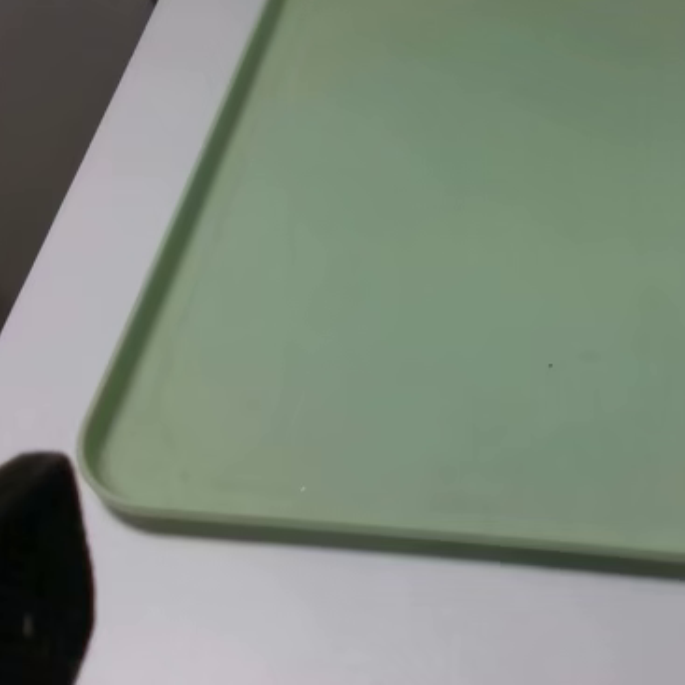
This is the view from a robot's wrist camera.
L/R offset to the tray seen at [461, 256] from the tips, in cm?
left by 2.4 centimeters

how far is the tray in front of gripper along the direction its pointing
Answer in cm.
around 37.7 centimeters

